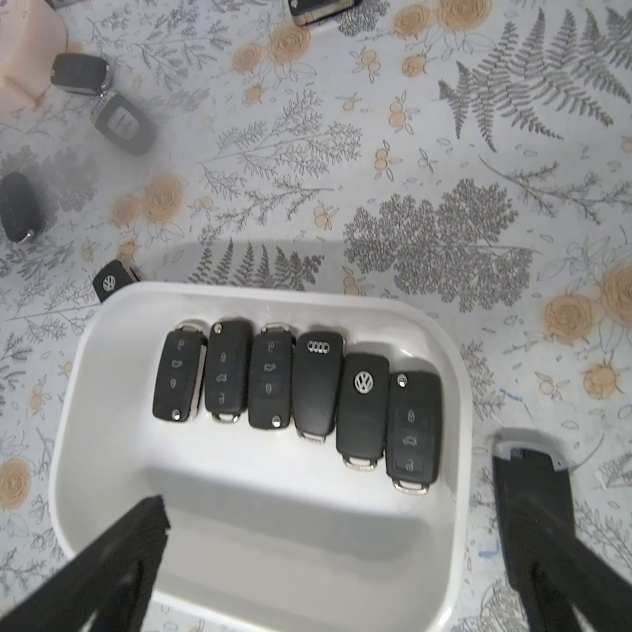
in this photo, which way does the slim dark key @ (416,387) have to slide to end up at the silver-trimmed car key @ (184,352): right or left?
Left.
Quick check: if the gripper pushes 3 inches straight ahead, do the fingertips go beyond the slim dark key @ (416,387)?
No.
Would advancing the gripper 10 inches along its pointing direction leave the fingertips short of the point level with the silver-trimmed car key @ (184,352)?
No.
